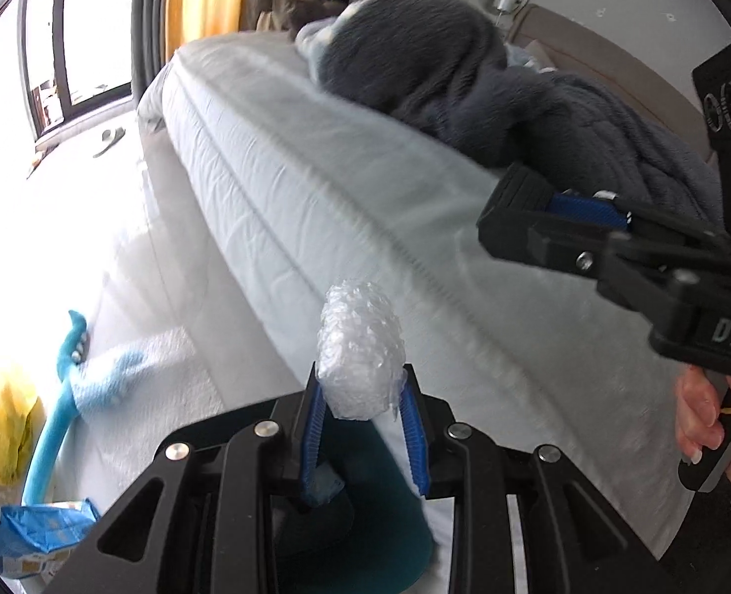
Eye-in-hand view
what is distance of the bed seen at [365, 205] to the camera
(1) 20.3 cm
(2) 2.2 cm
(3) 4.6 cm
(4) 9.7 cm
1

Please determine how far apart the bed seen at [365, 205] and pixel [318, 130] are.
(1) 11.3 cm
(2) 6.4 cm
1

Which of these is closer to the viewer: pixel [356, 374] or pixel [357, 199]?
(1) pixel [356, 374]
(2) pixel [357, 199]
1

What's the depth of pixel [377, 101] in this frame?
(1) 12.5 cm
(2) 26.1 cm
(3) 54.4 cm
2

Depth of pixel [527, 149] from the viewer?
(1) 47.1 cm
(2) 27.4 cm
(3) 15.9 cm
2

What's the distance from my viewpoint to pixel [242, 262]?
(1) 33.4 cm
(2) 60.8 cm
1

